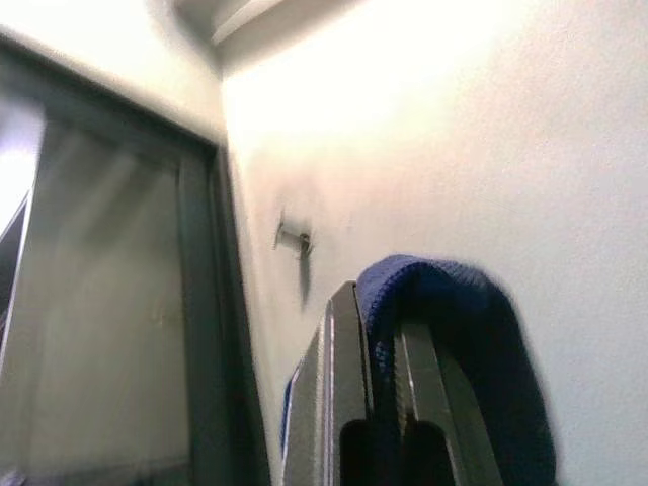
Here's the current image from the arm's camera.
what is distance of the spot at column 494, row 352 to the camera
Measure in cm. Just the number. 9.0
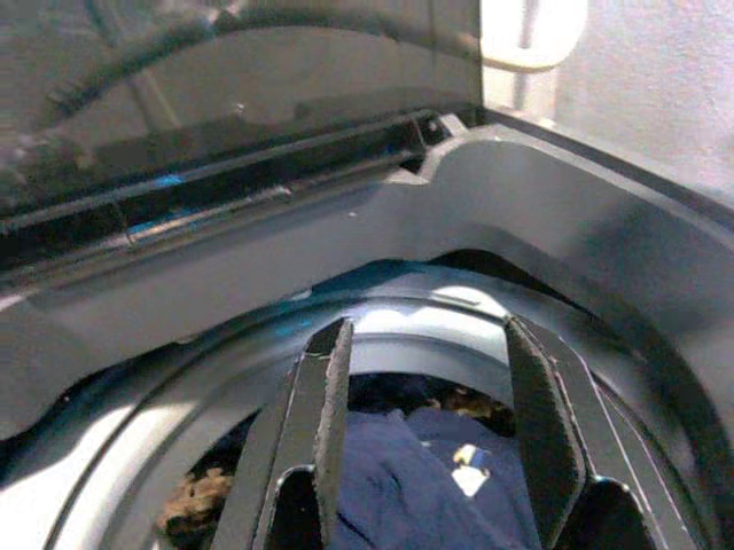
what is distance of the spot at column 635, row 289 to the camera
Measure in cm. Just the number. 26.5
